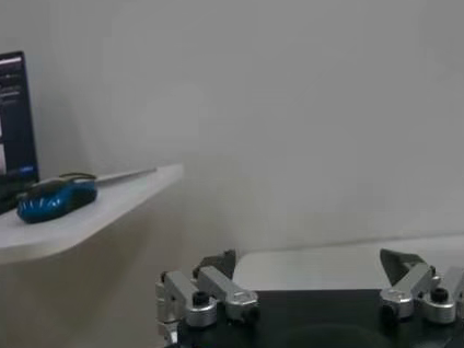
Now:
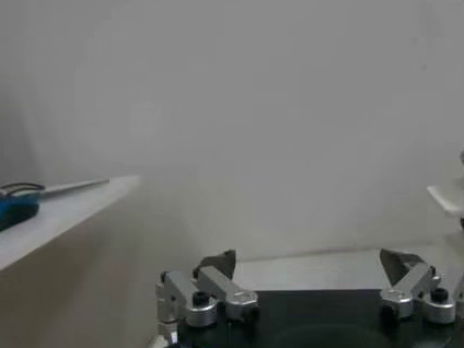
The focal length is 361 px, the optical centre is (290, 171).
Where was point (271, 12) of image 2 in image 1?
[310, 3]
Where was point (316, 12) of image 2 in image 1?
[354, 1]
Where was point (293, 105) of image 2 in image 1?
[331, 95]
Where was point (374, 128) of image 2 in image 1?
[413, 117]
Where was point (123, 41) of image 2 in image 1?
[166, 36]
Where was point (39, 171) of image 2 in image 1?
[90, 162]
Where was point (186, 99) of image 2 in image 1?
[226, 90]
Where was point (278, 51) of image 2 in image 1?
[316, 42]
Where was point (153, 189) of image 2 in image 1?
[195, 179]
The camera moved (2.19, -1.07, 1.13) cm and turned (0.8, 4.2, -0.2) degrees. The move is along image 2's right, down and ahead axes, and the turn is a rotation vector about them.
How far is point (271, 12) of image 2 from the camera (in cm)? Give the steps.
Same point in image 1: (310, 3)
Lens distortion: small
With the camera's turn undone = (310, 3) rotated by (-0.8, -4.2, 0.2) degrees = (284, 9)
Parallax in x = 284 − 271 = 13 px
Pixels from centre = 284 − 290 = -6 px
Depth = (focal length × move right − pixels from centre × move ahead) ÷ parallax = (361 × 2.19 − (-6) × 1.13) ÷ 13 = (790.59 − (-6.78)) ÷ 13 = 797.37 ÷ 13 = 61.3 cm
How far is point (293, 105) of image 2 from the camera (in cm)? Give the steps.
Same point in image 1: (331, 95)
Lens distortion: small
With the camera's turn undone = (331, 95) rotated by (-0.8, -4.2, 0.2) degrees = (305, 101)
Parallax in x = 305 − 293 = 12 px
Pixels from centre = 305 − 290 = 15 px
Depth = (focal length × move right − pixels from centre × move ahead) ÷ parallax = (361 × 2.19 − 15 × 1.13) ÷ 12 = (790.59 − 16.95) ÷ 12 = 773.64 ÷ 12 = 64.5 cm
